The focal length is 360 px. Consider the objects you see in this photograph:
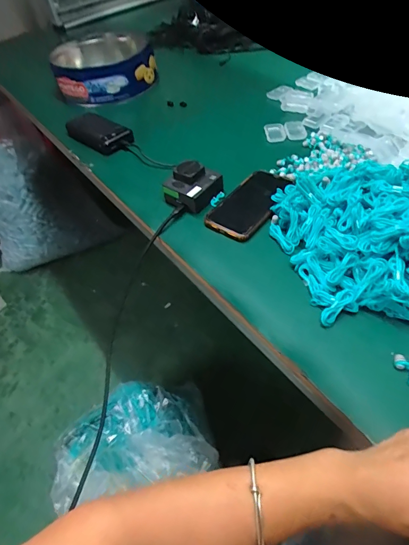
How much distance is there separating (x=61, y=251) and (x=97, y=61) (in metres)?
0.83

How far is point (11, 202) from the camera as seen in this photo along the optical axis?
1.33m

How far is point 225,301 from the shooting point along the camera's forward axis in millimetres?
457

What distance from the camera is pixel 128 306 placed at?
4.800ft

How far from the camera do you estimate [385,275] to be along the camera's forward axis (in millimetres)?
408

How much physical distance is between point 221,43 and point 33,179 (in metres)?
0.80

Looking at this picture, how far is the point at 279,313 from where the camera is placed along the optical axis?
0.42 meters

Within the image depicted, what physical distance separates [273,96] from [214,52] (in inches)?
12.98

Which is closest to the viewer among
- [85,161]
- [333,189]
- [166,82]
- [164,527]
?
[164,527]

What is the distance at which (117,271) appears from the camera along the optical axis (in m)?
1.53

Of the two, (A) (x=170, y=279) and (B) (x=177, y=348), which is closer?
(B) (x=177, y=348)

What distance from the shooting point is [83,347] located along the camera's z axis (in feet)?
4.28

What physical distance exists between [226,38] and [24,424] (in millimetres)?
1352

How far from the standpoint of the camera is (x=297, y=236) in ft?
1.63

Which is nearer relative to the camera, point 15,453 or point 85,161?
point 85,161

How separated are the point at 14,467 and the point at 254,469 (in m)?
1.05

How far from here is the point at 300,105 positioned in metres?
0.76

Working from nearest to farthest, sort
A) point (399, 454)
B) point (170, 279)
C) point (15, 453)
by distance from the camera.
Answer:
point (399, 454), point (15, 453), point (170, 279)

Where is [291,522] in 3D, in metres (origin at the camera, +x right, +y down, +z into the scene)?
(0.065, 0.188, 0.269)

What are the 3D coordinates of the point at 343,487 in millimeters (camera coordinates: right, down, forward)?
(107, 165, 274)

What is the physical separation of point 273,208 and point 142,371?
85.7cm

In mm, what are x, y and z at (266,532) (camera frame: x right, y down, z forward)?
(46, 193, 266)

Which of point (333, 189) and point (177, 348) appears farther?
point (177, 348)
